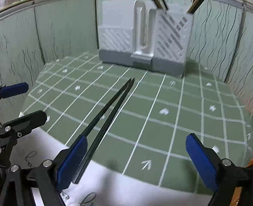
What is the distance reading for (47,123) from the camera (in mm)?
209

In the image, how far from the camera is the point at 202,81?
30.4cm

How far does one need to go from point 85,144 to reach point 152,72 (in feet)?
0.88

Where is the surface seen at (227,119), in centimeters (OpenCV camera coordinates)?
(19.5, 3.4, 20.0)

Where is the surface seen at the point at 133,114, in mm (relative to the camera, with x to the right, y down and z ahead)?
(12, 19, 223)

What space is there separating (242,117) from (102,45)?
38.9cm

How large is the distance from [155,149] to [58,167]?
136 mm

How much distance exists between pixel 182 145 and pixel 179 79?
18.7 centimetres

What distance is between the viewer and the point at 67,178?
0.233ft

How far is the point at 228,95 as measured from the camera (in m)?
0.26

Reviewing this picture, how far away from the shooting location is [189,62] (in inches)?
15.45

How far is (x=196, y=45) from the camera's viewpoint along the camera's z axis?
0.52m

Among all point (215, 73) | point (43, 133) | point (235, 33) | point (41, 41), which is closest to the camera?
point (43, 133)

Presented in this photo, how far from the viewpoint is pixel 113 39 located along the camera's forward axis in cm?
31.9

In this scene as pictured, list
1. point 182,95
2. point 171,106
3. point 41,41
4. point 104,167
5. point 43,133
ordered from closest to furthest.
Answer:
point 104,167, point 43,133, point 171,106, point 182,95, point 41,41

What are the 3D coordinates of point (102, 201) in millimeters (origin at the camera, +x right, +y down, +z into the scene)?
(-31, 115, 121)

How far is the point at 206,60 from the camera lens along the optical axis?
526 mm

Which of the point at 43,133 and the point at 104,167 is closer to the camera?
the point at 104,167

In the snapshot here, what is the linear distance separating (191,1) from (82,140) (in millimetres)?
659

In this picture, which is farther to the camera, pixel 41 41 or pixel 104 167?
pixel 41 41

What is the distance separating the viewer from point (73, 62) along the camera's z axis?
1.274 ft

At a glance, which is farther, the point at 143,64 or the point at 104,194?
the point at 143,64

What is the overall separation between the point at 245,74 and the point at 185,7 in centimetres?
43.5
